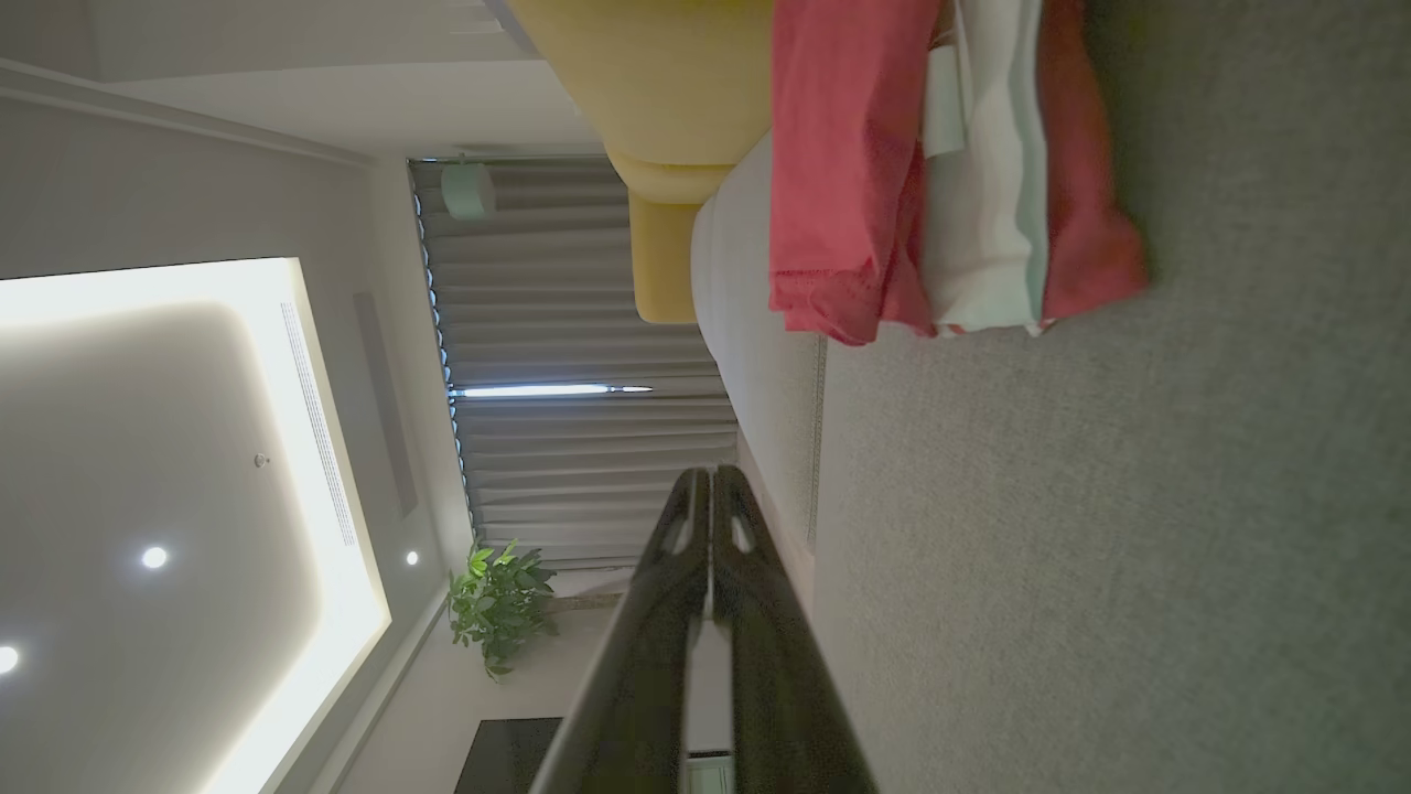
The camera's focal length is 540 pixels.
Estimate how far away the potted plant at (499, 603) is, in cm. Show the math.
Actual size: about 76.1 cm
Edges: (453, 641), (543, 568)
Size in the image = sqrt((543 - 453)^2 + (641 - 568)^2) = 116 px
Depth = focal length * actual size / size in the image = 540 * 76.1 / 116 = 354.3 cm
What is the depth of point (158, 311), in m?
1.895
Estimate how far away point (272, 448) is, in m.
2.426
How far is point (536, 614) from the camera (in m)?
3.499
